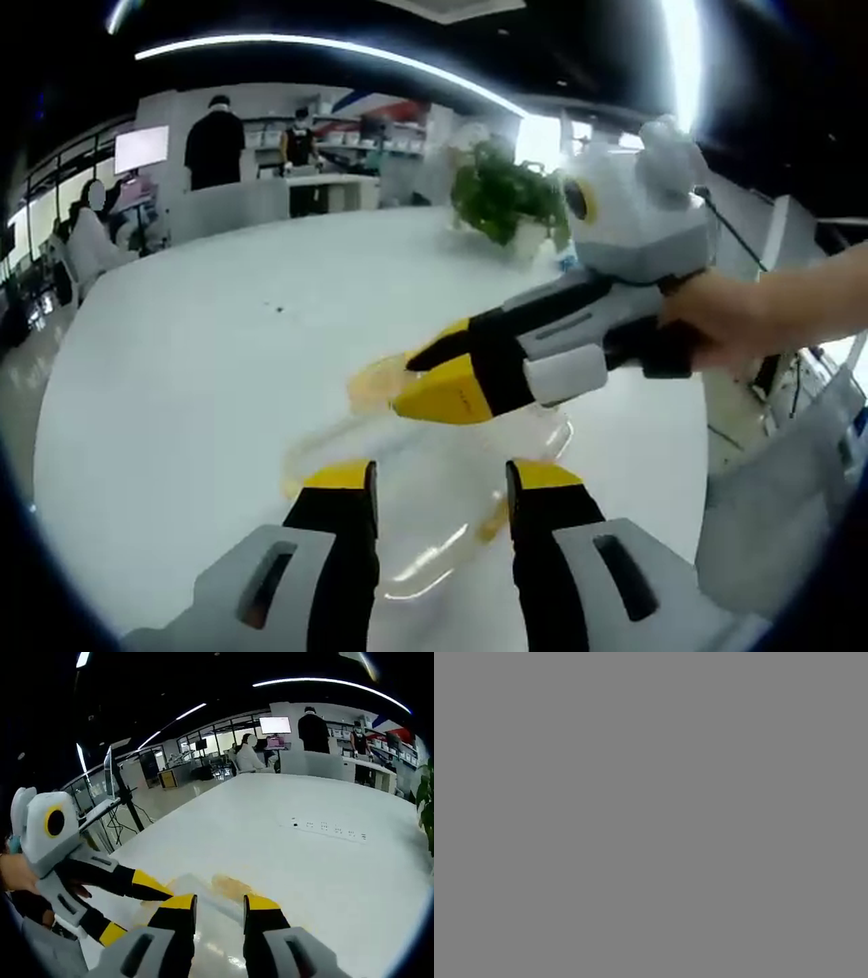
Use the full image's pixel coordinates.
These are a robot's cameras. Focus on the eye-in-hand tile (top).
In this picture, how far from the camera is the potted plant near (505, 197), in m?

approx. 0.597 m

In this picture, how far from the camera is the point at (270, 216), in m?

approx. 0.788 m

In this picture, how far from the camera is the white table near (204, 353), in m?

approx. 0.259 m

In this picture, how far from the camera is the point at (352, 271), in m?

approx. 0.512 m

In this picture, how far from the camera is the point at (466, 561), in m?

approx. 0.146 m

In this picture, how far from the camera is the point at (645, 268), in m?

approx. 0.094 m

